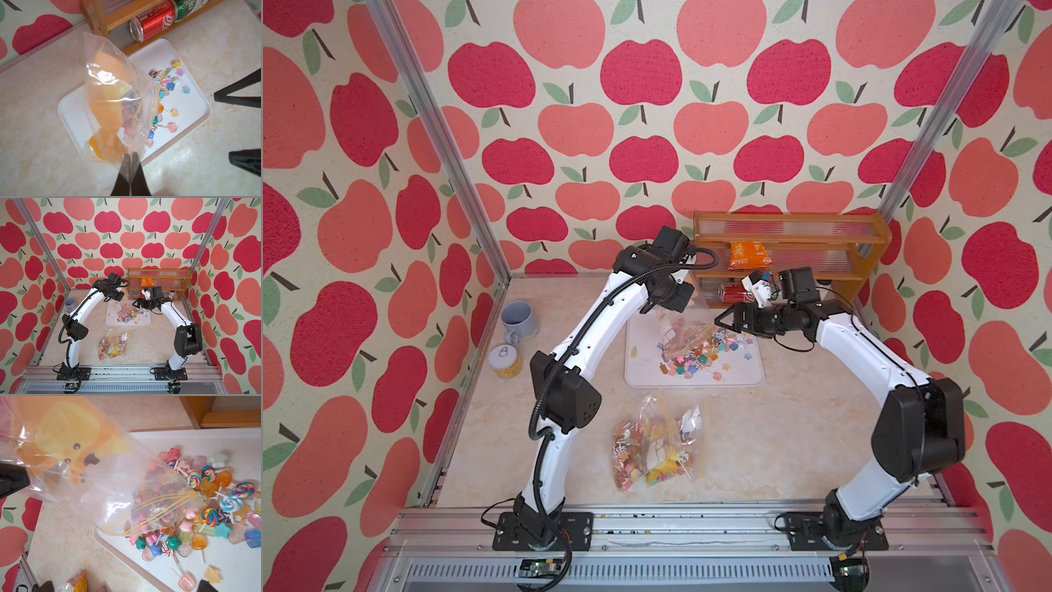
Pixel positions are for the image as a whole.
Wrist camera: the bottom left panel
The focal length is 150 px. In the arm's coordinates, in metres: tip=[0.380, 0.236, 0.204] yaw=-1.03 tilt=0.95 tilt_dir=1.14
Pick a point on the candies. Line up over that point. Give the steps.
Candies: pixel (210, 518)
Spot straight below the gripper: (197, 566)
Error right in the picture: about 0.029 m
Error up in the picture: about 0.066 m
Picture right, in the arm's axes = (cos(yaw), sin(yaw)) = (cos(-1.03), sin(-1.03)) = (0.515, -0.857)
Picture up, in the arm's axes = (-sin(yaw), cos(yaw)) = (0.857, 0.515)
Move = error right * picture right + error up * picture up = 0.029 * (0.515, -0.857) + 0.066 * (0.857, 0.515) = (0.071, 0.009) m
Target = tip + move = (0.380, 0.236) + (0.071, 0.009) = (0.451, 0.245) m
Length of the move = sqrt(0.071^2 + 0.009^2) = 0.072 m
Already lined up (within 0.02 m)? 0.072 >= 0.02, so no
